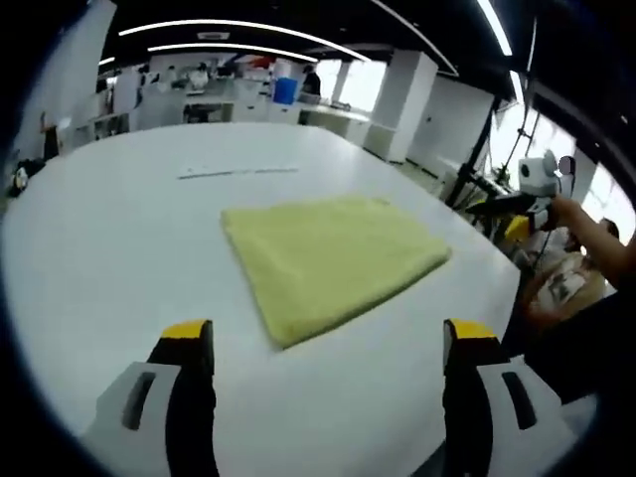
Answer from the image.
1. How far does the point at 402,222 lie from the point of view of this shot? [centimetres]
Somewhere near 43.0cm.
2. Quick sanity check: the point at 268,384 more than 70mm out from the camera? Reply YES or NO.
YES
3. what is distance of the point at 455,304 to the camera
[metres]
Close to 0.272m.
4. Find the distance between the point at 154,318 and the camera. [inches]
5.8in or so.
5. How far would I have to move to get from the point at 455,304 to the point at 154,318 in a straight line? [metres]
They're about 0.396m apart.
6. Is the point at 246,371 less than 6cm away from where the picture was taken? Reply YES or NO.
NO
